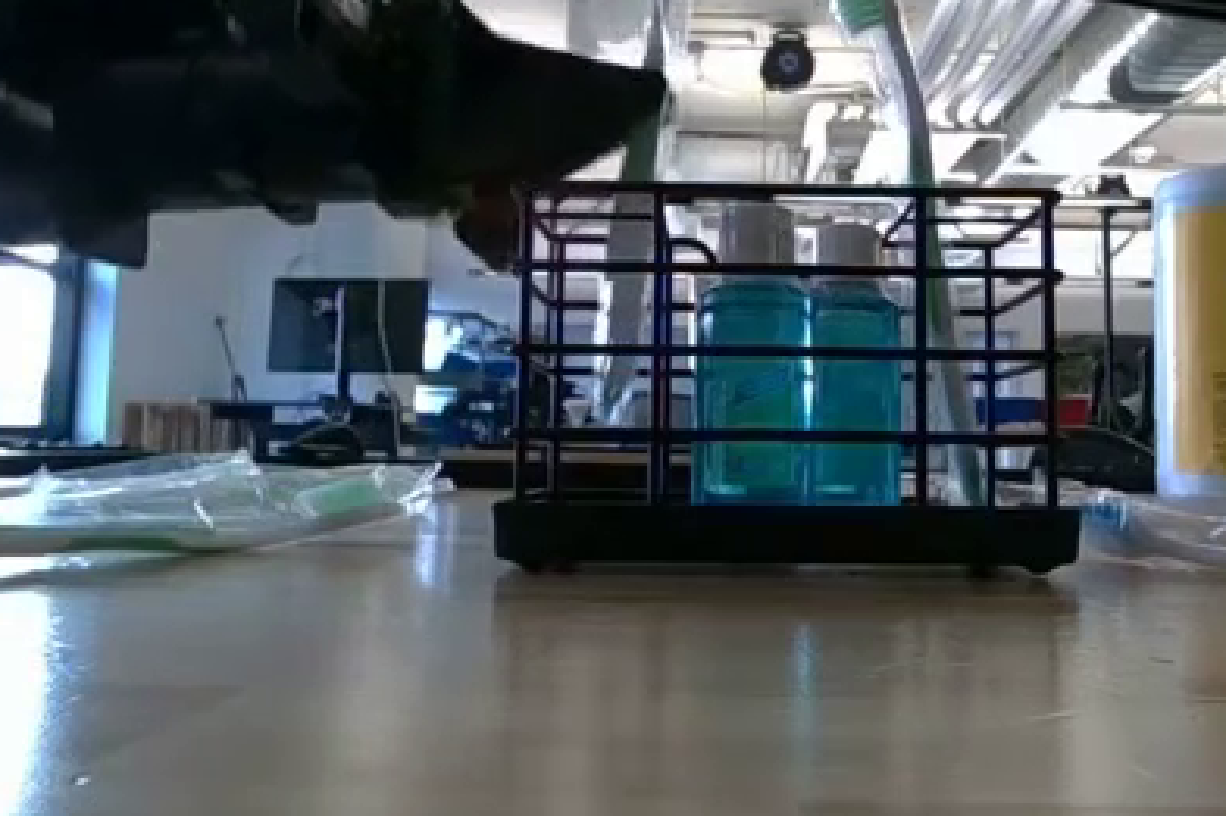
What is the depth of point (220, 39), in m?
0.261
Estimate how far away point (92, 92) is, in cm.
34.1
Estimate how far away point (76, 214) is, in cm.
34.9
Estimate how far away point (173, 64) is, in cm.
33.9
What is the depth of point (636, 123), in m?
0.340
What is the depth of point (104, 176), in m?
0.347
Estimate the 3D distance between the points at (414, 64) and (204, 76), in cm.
7.8
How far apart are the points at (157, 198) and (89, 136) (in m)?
0.028
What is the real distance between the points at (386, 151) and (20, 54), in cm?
13.4
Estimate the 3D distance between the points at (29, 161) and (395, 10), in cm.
14.8
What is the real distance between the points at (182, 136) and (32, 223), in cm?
9.4
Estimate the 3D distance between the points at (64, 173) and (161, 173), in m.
0.035
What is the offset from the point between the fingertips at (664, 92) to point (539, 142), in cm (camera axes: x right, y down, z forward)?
-4.0, 1.8, -0.9
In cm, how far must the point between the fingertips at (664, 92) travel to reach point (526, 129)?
4.8
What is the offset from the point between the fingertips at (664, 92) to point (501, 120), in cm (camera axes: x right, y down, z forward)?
-5.0, 1.3, -1.5
